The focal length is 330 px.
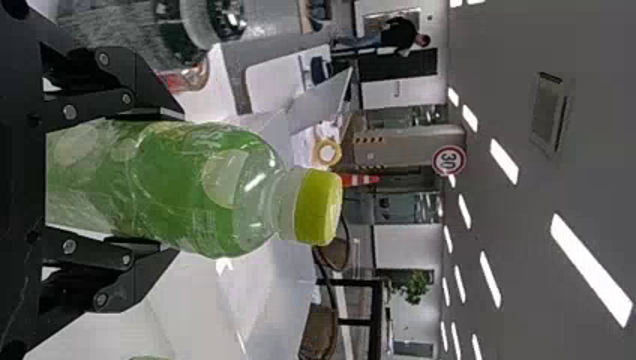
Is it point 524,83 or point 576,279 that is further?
point 524,83

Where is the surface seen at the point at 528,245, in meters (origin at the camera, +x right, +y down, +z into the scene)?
(2.714, 0.858, 4.154)

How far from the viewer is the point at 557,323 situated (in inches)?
137.70

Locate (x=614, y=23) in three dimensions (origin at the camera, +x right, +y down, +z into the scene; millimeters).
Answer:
(2314, -1220, 2525)

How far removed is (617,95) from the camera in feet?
8.237

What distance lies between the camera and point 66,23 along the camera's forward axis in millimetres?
232

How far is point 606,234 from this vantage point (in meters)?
2.690

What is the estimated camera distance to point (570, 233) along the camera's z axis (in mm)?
3159

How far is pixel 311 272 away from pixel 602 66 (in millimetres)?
3329

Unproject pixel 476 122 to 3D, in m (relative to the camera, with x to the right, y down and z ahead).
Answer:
(3.061, -1.100, 6.267)

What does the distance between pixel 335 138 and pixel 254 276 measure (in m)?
1.378

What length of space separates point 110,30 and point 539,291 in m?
4.841

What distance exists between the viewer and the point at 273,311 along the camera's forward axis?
1.816ft

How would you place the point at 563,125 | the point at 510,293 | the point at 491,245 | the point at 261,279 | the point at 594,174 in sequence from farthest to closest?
the point at 491,245
the point at 510,293
the point at 563,125
the point at 594,174
the point at 261,279

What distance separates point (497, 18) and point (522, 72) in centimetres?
141.1

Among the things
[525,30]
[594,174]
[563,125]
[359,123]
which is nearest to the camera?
[594,174]

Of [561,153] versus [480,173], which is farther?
[480,173]

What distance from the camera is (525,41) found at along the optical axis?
4013 mm

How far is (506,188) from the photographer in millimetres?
4859

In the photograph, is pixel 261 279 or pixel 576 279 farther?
pixel 576 279

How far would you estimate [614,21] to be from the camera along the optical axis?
8.283ft

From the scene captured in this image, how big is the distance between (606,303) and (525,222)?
167.6 cm

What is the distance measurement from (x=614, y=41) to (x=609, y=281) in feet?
6.304
